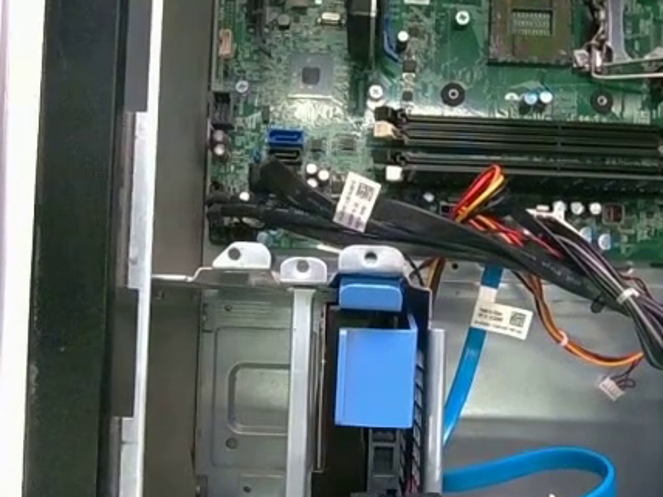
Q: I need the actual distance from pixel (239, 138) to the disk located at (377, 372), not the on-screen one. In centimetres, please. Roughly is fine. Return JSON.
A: {"answer_cm": 18}
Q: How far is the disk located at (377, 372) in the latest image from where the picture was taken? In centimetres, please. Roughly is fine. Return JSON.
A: {"answer_cm": 16}
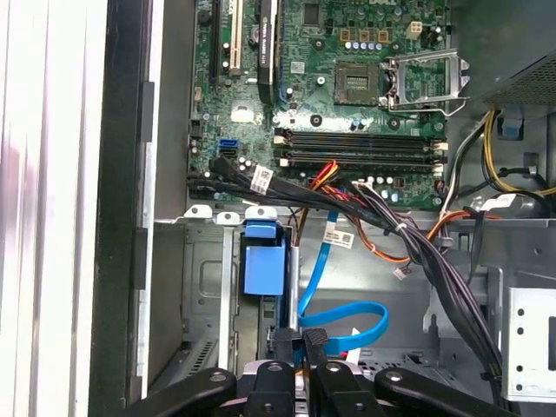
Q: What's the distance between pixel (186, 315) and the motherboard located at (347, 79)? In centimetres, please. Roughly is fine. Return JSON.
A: {"answer_cm": 28}
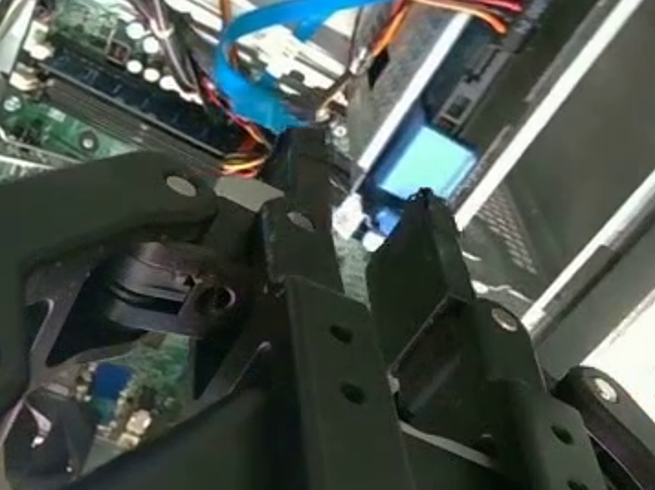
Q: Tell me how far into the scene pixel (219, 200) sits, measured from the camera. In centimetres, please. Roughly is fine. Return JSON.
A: {"answer_cm": 12}
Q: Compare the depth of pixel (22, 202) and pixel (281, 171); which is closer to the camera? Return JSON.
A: {"answer": "pixel (22, 202)"}
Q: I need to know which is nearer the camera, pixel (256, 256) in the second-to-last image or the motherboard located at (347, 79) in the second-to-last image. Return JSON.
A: {"answer": "pixel (256, 256) in the second-to-last image"}
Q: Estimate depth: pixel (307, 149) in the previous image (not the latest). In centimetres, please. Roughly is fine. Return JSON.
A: {"answer_cm": 33}
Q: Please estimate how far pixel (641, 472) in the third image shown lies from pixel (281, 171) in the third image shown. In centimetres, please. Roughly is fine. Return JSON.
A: {"answer_cm": 8}
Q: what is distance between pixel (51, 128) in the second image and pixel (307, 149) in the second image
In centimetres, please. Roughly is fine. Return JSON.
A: {"answer_cm": 26}
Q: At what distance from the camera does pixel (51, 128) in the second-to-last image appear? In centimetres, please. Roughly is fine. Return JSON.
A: {"answer_cm": 35}
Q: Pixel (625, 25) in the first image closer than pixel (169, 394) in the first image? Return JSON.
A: {"answer": false}
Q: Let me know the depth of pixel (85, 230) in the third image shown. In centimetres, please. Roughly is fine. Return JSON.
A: {"answer_cm": 9}
